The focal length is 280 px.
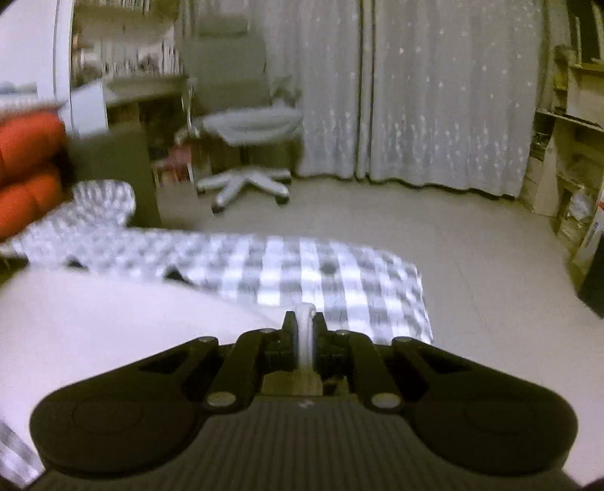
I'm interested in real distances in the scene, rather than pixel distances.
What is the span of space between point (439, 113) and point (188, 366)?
172.3cm

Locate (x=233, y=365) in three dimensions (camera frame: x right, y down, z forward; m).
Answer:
(-0.019, 0.032, 0.071)

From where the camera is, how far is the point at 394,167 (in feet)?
5.15

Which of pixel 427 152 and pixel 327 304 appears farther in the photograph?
pixel 427 152

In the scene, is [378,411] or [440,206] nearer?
[378,411]

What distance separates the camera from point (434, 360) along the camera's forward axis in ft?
0.23

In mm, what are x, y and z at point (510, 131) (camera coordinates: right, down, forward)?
(1297, -748, 1283)

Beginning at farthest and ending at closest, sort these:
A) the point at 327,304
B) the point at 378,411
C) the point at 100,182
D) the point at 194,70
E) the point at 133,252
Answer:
the point at 194,70, the point at 100,182, the point at 133,252, the point at 327,304, the point at 378,411

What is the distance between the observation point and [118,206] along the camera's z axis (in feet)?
1.62

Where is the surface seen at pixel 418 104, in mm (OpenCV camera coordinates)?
(652, -835, 1343)

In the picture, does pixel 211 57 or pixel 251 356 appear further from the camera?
pixel 211 57

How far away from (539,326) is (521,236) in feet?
2.33

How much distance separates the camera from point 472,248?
1.07 metres

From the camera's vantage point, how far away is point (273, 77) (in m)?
1.41

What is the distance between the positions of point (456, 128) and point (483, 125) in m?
0.19

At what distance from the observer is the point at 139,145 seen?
0.58m

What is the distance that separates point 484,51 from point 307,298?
182.8 cm

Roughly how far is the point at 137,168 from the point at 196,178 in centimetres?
120.0

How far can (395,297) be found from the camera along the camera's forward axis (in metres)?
0.23

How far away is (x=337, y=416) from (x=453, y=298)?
0.92m

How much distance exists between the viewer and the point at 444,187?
164.3 centimetres

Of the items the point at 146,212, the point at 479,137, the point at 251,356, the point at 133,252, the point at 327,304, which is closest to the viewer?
the point at 251,356

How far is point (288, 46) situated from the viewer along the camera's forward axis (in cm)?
131.8
